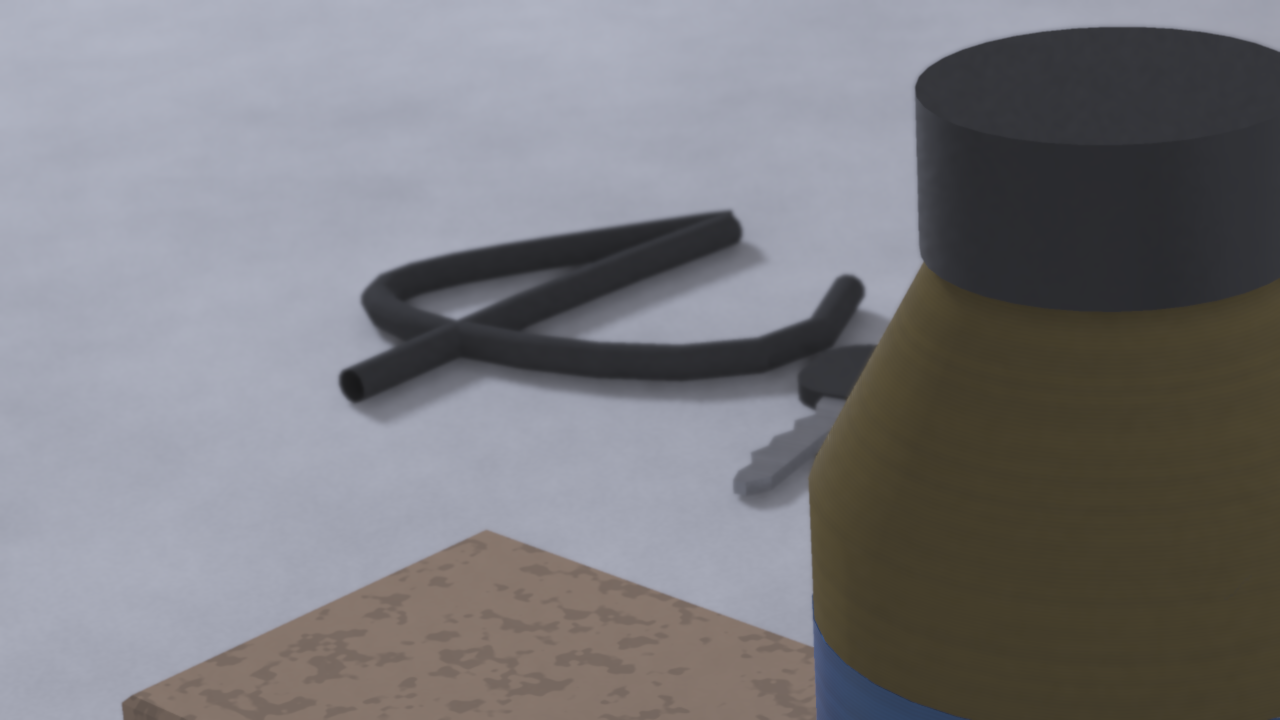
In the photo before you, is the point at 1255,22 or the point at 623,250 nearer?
the point at 623,250

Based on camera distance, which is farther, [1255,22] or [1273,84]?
[1255,22]

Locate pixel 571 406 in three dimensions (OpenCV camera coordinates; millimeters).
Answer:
(-10, 7, 498)

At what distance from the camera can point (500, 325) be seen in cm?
52.0

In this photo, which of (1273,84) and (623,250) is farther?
(623,250)

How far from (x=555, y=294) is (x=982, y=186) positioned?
0.875ft

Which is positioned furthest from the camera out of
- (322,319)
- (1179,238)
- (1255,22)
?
(1255,22)

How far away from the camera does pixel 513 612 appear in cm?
36.4

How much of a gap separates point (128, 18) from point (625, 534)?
273 mm

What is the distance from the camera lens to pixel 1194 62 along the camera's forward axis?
27.5cm

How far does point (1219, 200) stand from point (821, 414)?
0.737ft

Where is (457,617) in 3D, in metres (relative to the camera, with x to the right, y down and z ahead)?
(-0.019, 0.026, 0.364)

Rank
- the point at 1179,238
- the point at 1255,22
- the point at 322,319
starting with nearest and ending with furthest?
1. the point at 1179,238
2. the point at 322,319
3. the point at 1255,22

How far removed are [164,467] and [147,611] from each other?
0.05 meters

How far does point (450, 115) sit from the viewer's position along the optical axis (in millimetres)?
626

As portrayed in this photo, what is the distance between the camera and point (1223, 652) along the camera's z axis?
0.864 feet

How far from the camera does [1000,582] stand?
0.26 m

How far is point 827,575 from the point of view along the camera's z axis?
0.917 ft

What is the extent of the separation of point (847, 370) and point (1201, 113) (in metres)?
0.23

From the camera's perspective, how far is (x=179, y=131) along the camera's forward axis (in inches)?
24.64

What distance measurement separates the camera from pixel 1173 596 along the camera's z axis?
0.26 metres

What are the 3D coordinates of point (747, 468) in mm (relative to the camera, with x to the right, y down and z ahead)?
(14, 14, 468)

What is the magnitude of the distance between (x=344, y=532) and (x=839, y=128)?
0.17m
